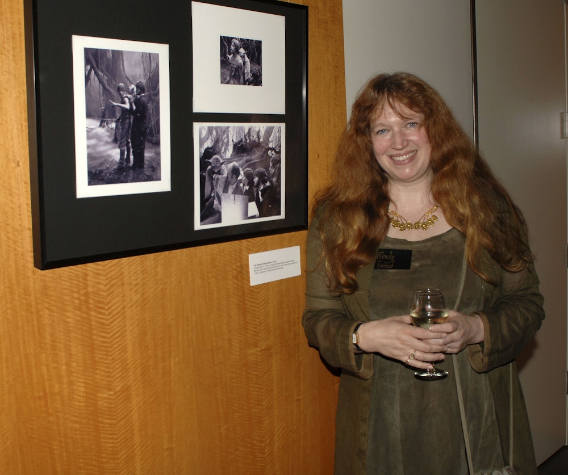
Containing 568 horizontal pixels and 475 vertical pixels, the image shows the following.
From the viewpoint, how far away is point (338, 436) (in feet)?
7.14

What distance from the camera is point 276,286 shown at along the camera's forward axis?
2.12 m

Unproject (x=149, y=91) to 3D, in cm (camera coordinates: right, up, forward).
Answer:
(-35, 38, 160)

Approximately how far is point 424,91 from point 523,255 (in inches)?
25.8

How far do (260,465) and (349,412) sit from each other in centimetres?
36

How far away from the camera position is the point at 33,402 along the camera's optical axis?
4.95ft

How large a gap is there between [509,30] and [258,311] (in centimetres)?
220

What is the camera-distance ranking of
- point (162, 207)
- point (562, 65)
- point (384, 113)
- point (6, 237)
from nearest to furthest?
1. point (6, 237)
2. point (162, 207)
3. point (384, 113)
4. point (562, 65)

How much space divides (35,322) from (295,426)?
43.6 inches

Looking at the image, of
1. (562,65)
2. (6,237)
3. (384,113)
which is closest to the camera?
(6,237)

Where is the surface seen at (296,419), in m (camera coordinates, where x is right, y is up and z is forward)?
(0.05, -0.67, 2.25)

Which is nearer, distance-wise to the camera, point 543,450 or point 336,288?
point 336,288

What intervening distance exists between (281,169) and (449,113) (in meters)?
0.60

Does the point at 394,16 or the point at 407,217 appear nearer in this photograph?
the point at 407,217

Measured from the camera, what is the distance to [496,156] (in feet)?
10.3

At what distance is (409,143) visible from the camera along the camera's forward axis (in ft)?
6.57

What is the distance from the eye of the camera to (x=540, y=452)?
372 centimetres

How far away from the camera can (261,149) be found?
6.38ft

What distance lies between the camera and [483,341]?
1967 millimetres

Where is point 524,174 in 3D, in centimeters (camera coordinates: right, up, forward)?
(133, 35, 336)

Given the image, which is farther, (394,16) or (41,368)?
(394,16)

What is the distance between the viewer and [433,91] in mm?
2064

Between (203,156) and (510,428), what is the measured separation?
4.48 ft
